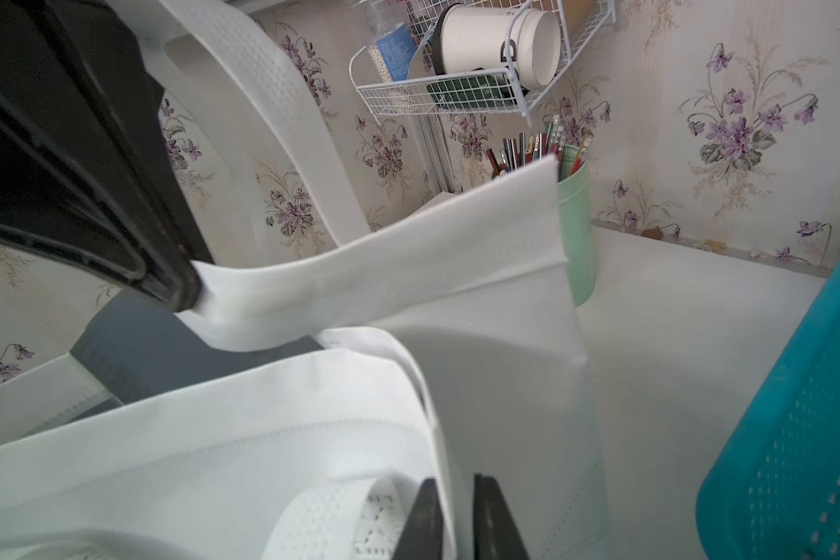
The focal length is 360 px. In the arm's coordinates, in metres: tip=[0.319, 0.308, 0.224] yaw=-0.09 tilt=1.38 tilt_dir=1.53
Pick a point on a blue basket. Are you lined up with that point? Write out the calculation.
Blue basket: pixel (829, 513)
Going straight down, the gripper lands at: (455, 496)
Error right in the picture: about 0.195 m
Error up in the picture: about 0.061 m, ignoring height (the point only appears below the landing spot because of the viewpoint)
Picture right, in the arm's axes = (cos(yaw), sin(yaw)) = (cos(-0.09), sin(-0.09)) = (0.996, -0.090)
Picture up, in the arm's axes = (-sin(yaw), cos(yaw)) = (0.090, 0.996)
Move = error right * picture right + error up * picture up = 0.195 * (0.996, -0.090) + 0.061 * (0.090, 0.996) = (0.200, 0.043) m
Target = tip + move = (0.319, 0.308) + (0.200, 0.043) = (0.519, 0.351) m
Distance to move = sqrt(0.200^2 + 0.043^2) = 0.205 m
Lined up (within 0.02 m)? 0.205 >= 0.02, so no
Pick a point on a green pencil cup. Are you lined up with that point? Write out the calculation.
Green pencil cup: pixel (572, 188)
Going straight down, the gripper lands at: (455, 496)
Error right in the picture: about 0.098 m
Error up in the picture: about 0.293 m
Picture right, in the arm's axes = (cos(yaw), sin(yaw)) = (cos(-0.09), sin(-0.09)) = (0.996, -0.090)
Picture up, in the arm's axes = (-sin(yaw), cos(yaw)) = (0.090, 0.996)
Move = error right * picture right + error up * picture up = 0.098 * (0.996, -0.090) + 0.293 * (0.090, 0.996) = (0.124, 0.283) m
Target = tip + move = (0.319, 0.308) + (0.124, 0.283) = (0.443, 0.591) m
Distance to move = sqrt(0.124^2 + 0.283^2) = 0.309 m
Lined up (within 0.02 m)? 0.309 >= 0.02, so no
